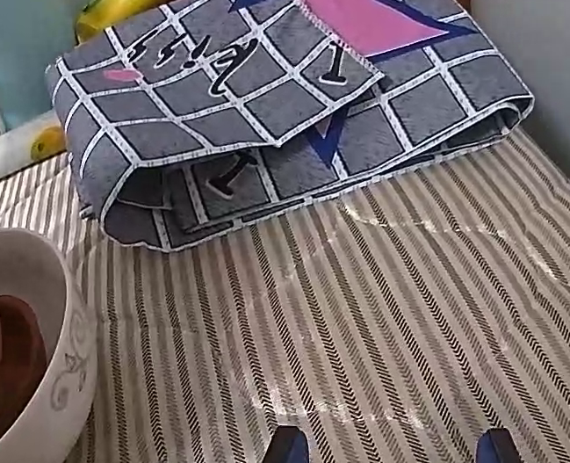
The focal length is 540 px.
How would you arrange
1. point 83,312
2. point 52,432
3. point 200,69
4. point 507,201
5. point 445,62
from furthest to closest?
point 200,69 > point 445,62 > point 507,201 > point 83,312 > point 52,432

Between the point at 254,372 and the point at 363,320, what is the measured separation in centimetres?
5.2

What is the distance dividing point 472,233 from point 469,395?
0.093m

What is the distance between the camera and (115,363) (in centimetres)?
23.9

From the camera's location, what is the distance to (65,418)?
0.176 metres

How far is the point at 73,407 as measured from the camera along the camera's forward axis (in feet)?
0.594

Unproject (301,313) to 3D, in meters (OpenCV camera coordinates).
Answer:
(0.007, 0.036, 0.239)

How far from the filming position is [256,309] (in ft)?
0.807

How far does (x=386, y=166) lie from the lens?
0.292 m

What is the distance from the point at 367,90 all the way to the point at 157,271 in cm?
15.7

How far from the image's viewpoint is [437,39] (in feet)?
1.020

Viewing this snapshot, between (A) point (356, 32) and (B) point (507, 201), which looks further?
(A) point (356, 32)

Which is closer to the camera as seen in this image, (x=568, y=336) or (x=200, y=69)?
(x=568, y=336)

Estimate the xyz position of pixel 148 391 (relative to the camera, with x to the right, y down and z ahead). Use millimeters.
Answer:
(-61, 67, 224)

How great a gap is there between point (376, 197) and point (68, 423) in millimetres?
189

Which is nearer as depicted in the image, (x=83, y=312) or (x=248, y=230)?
(x=83, y=312)

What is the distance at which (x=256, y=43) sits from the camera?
0.332 metres

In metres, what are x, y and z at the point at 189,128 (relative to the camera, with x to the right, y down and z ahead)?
(-0.052, -0.055, 0.285)

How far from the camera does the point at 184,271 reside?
27.1 centimetres

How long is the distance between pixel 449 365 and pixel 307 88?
0.599 feet

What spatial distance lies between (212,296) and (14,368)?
10.0 centimetres

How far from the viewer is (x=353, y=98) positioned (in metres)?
0.311

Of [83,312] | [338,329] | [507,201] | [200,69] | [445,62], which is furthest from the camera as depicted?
[200,69]
